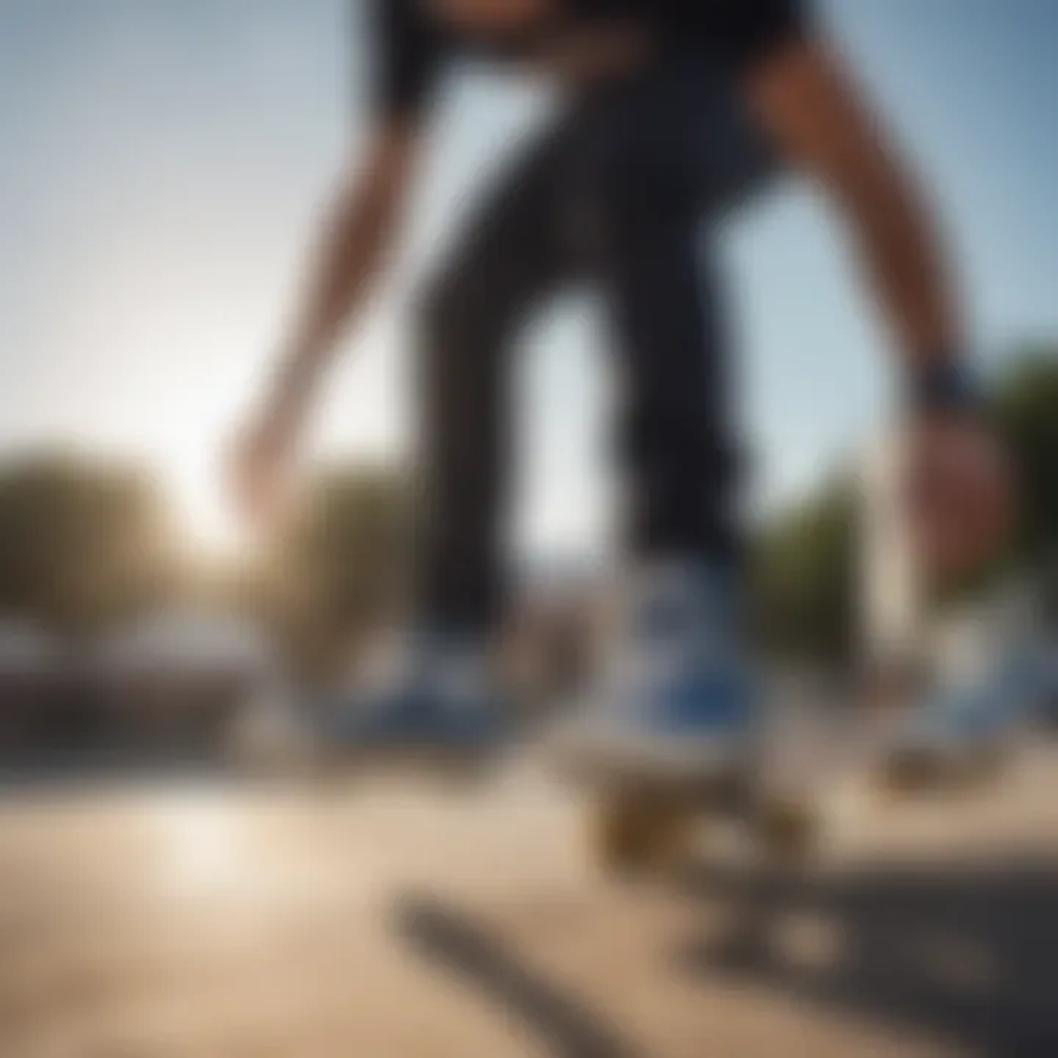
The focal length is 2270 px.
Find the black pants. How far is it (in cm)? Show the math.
Location: (653, 299)
Opposite edges: (476, 629), (697, 60)
Size in pixels = √((697 − 476)² + (629 − 60)²) = 610 px
Physical size ≈ 72.0 cm
Distance = focal length × physical size / size in pixels = 2270 × 72.0 / 610 = 267.9 cm
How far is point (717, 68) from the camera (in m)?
2.638
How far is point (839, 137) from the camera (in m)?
2.594
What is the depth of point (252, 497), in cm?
275.9
